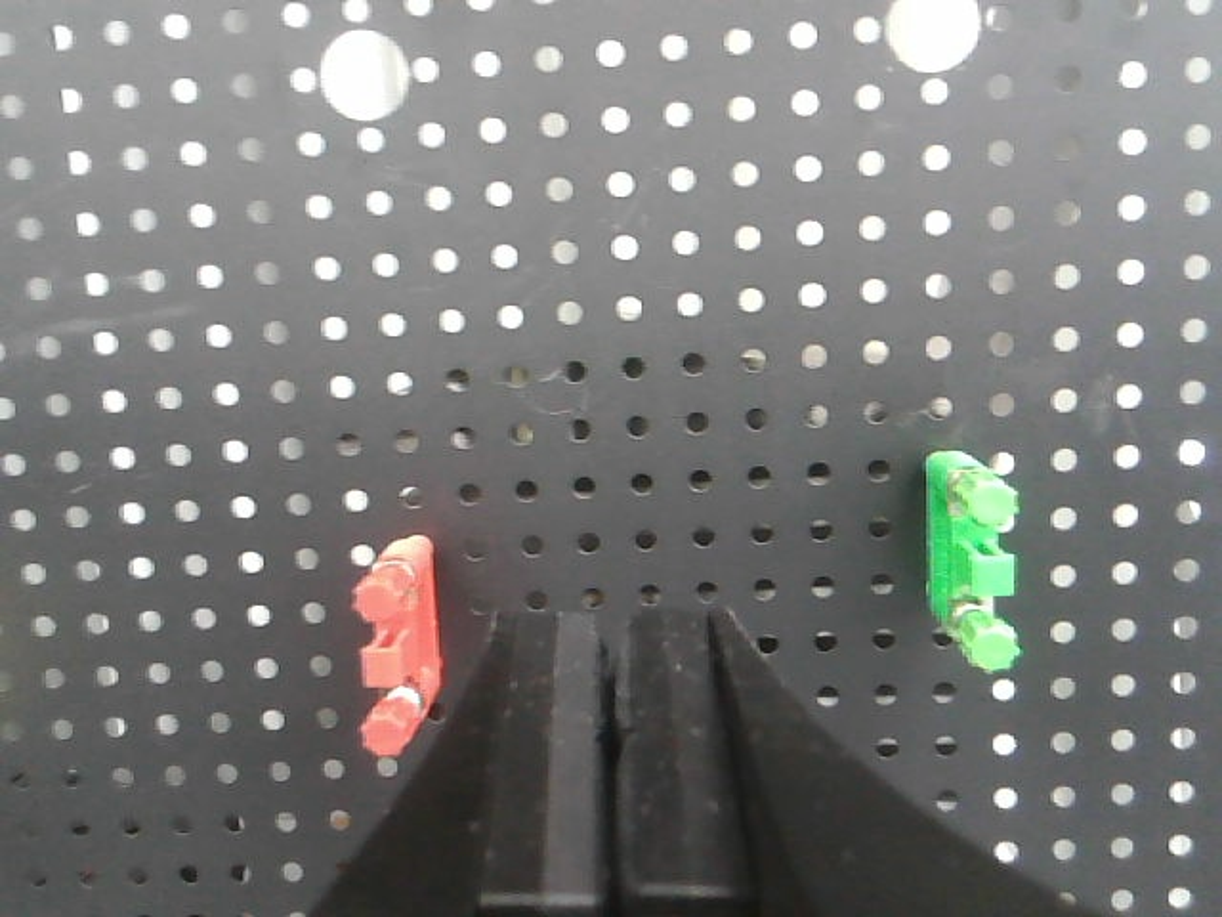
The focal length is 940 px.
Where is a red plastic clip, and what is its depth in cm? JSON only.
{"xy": [396, 593], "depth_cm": 23.5}
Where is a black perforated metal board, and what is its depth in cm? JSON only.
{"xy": [631, 319], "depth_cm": 25.7}
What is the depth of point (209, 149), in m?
0.26
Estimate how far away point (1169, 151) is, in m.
0.24
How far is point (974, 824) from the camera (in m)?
0.27
